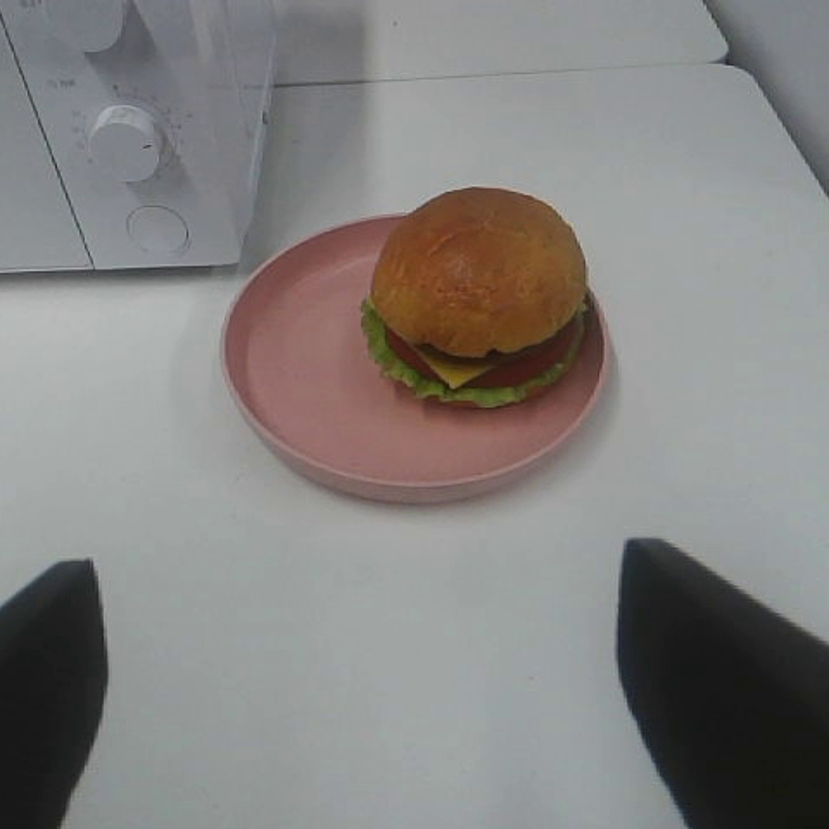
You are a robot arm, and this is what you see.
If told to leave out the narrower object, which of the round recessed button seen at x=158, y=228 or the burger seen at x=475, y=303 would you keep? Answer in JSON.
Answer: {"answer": "the burger"}
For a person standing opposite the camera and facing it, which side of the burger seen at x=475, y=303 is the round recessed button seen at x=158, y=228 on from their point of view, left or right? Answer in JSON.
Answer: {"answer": "right"}
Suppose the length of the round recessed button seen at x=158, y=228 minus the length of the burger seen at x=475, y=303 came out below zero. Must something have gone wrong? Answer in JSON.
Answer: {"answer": "no"}
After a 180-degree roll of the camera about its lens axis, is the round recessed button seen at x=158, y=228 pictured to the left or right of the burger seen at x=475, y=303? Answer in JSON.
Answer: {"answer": "right"}
